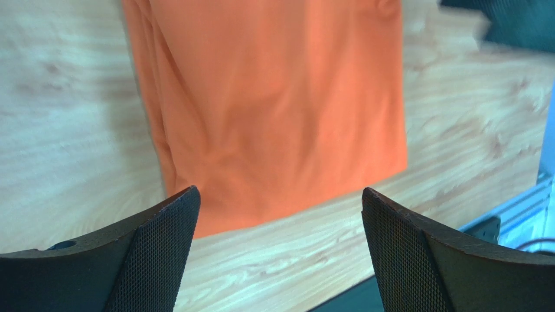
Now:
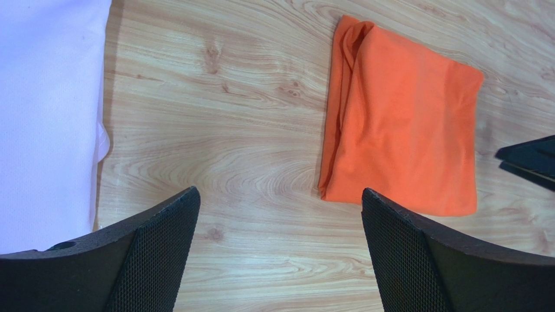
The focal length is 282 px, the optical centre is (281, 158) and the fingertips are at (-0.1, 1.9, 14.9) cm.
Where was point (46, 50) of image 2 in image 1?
out of view
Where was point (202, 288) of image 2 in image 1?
out of view
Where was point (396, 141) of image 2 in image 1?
[261, 137]
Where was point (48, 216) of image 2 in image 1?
out of view
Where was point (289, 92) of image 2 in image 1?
[45, 86]
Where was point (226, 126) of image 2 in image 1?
out of view
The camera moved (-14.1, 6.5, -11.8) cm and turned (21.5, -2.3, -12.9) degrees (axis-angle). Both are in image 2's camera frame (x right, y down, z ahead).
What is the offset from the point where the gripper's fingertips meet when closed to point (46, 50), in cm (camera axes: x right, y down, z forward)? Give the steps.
Same point in image 1: out of view, so can't triangulate
Depth ~ 19.1 cm
Right of the camera ~ -16.1 cm
Down from the camera ~ -7.5 cm
From the fingertips = (right, down, depth) - fingertips = (-16.1, -7.5, 19.1) - (-0.1, 1.9, 14.9) = (-16.0, -9.4, 4.2) cm
Between the fingers? no
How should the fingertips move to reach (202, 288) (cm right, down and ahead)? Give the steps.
Same point in image 1: out of view, so can't triangulate
Depth ~ 26.1 cm
Right of the camera = (x - centre x) * depth / focal length = (202 - 281) * 26.1 / 282 = -7.3 cm
Down from the camera = (y - centre y) * depth / focal length = (288 - 158) * 26.1 / 282 = 12.0 cm
From the fingertips = (right, down, depth) - fingertips = (-7.3, 12.0, 26.1) - (-0.1, 1.9, 14.9) = (-7.2, 10.1, 11.2) cm
Between the fingers? no
